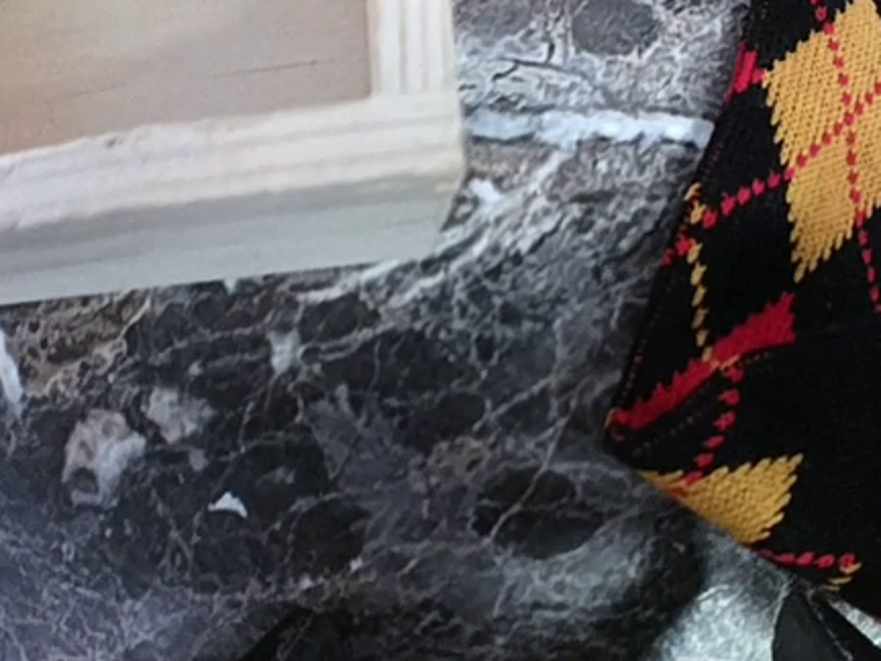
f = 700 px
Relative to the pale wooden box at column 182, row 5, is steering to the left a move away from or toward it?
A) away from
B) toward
B)
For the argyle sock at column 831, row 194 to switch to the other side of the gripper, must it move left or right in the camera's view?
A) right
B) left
B)
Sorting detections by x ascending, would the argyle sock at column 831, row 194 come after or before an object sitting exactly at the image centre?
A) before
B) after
B)
